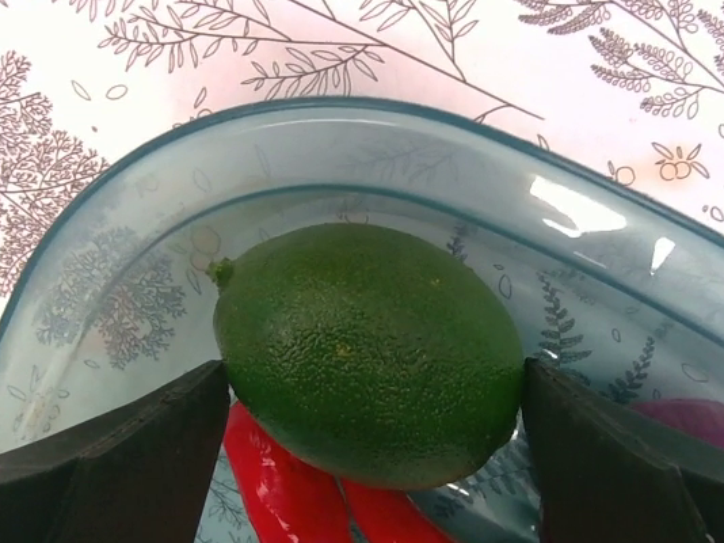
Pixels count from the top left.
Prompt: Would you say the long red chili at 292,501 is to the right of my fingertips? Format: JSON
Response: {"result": false}

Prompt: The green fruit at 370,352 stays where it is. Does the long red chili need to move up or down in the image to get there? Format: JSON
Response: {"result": "up"}

